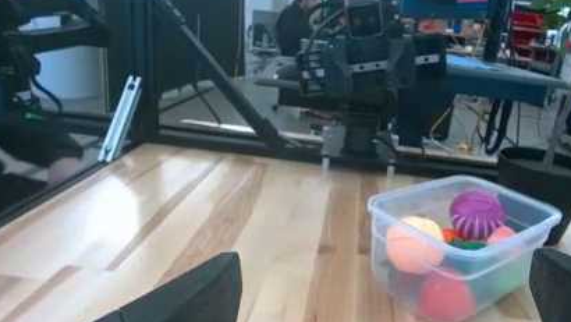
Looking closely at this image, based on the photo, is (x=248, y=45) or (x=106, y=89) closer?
(x=106, y=89)

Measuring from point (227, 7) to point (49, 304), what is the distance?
4652 mm

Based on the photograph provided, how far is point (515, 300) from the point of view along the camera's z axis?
16.00 inches

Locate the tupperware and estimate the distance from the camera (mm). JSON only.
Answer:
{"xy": [382, 215], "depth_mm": 374}

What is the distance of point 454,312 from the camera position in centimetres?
35.3

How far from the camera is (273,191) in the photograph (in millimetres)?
630

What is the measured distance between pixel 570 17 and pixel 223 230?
43.5 centimetres

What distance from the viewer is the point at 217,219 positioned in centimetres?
53.9

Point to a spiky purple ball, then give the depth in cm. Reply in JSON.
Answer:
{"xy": [475, 205], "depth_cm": 43.6}

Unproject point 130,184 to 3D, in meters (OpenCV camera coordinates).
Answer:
(-0.198, 0.032, 0.618)

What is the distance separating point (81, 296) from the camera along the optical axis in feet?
1.269

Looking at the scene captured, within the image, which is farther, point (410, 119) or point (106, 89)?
point (106, 89)

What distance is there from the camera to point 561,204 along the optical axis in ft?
1.610

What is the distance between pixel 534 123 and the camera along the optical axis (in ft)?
12.869

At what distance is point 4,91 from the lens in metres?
0.831

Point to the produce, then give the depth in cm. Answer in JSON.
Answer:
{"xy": [446, 301], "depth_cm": 35.0}

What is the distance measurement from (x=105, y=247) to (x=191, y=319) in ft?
1.369

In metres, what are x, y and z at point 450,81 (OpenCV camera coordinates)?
(0.409, -0.196, 1.095)

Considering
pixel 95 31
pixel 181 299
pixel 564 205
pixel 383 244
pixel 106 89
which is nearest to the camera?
pixel 181 299

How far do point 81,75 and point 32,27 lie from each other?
351.5cm
